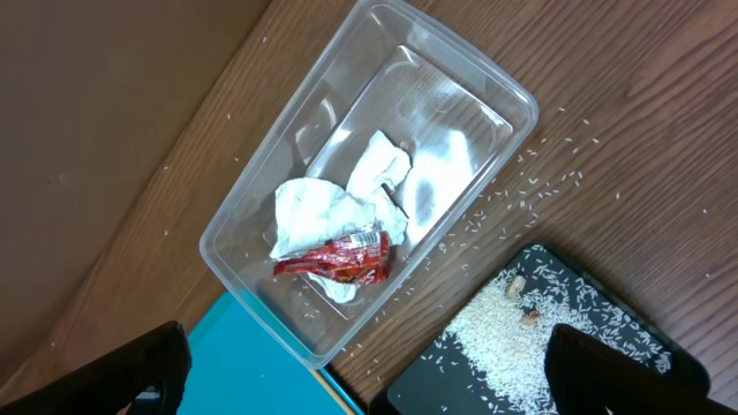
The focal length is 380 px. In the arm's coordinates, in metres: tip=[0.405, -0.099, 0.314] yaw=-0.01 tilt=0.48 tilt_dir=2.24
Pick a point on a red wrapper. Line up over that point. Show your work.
Red wrapper: at (349, 259)
Where the gripper would land: (460, 221)
Gap right in the picture ≈ -0.116 m
Gap up in the picture ≈ -0.044 m
Picture right, in the arm's axes = (cos(yaw), sin(yaw)) = (cos(-0.01), sin(-0.01)) = (1.000, -0.010)
Picture up, in the arm's axes = (-sin(yaw), cos(yaw)) = (0.010, 1.000)
Move = gap right · picture right + gap up · picture up = -0.116 · (1.000, -0.010) + (-0.044) · (0.010, 1.000) = (-0.116, -0.043) m
Target = tip + move = (0.405, -0.099) + (-0.116, -0.043) = (0.289, -0.142) m
Length of the move = √((-0.116)² + (-0.043)²) = 0.124 m
Already lined up (within 0.02 m)? 0.124 ≥ 0.02, so no
